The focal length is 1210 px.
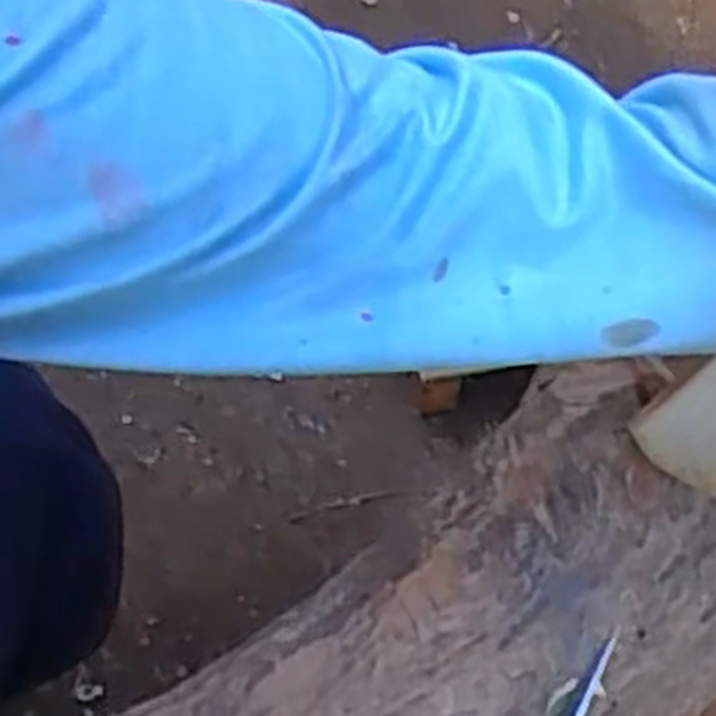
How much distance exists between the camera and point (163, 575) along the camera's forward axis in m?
1.065

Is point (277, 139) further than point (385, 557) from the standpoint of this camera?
No

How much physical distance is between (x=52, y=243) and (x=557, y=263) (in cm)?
11.5

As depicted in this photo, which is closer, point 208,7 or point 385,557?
point 208,7

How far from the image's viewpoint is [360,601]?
0.443 meters

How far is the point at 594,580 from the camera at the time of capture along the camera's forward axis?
412 mm

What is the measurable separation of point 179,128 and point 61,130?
26 millimetres

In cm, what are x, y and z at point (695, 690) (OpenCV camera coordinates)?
(12.5, 12.2, 45.0)

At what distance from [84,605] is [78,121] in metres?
0.388

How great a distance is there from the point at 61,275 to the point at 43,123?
35 millimetres

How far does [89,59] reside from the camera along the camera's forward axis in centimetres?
26.8

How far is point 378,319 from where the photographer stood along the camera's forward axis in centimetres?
28.4

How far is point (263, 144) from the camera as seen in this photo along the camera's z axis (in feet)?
0.903

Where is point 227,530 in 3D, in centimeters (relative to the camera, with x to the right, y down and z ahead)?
(-11.3, 15.0, 107.1)

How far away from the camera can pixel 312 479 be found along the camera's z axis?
3.519 ft

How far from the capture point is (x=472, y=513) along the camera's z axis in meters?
0.434

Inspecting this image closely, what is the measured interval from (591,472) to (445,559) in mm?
60

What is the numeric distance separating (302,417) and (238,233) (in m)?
0.808

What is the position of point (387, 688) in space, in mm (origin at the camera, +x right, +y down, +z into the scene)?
(10, 113, 423)

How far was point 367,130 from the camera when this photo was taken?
0.279 metres
